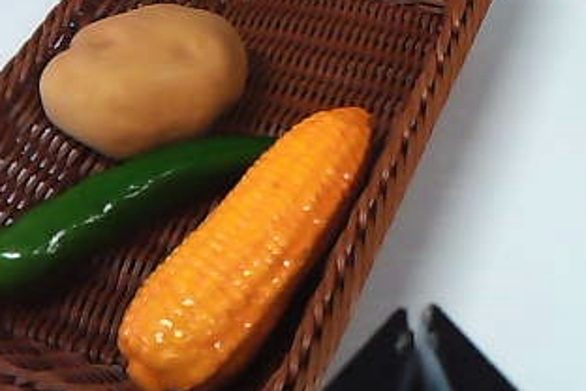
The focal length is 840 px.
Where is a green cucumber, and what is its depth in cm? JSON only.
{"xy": [106, 211], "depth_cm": 35.0}
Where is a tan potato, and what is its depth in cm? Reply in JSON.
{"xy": [143, 78], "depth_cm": 35.8}
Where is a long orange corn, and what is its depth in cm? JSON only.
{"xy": [245, 254], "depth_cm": 31.3}
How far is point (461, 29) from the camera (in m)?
0.371
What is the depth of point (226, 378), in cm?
30.8
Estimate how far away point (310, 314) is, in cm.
28.6
